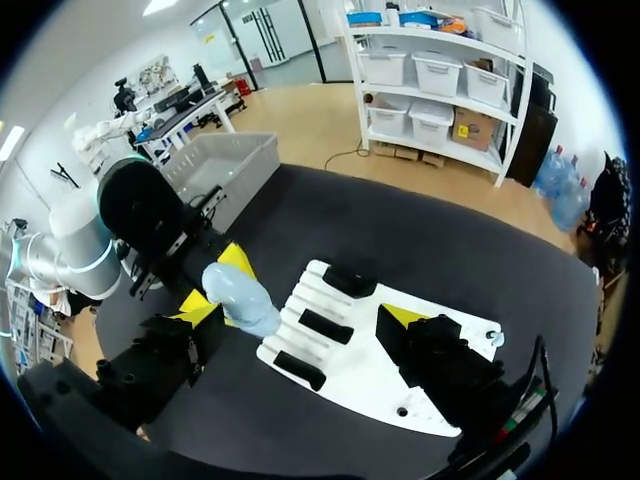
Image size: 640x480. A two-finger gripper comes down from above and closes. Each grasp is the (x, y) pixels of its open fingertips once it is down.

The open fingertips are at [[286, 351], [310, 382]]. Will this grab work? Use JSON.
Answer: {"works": false, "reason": "finger_hits_object"}

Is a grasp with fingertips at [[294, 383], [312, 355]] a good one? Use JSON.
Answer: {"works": true}

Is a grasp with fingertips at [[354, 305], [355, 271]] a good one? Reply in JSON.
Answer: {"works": true}

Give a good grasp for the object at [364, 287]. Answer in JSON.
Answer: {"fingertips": [[340, 303], [358, 270]]}

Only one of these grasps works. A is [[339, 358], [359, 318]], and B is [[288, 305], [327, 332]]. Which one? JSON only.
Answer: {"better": "A", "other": "finger_hits_object"}

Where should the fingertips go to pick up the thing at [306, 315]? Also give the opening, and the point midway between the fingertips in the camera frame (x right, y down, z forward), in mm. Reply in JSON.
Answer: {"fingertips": [[319, 343], [335, 313]], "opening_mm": 42, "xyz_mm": [24, 113, 233]}

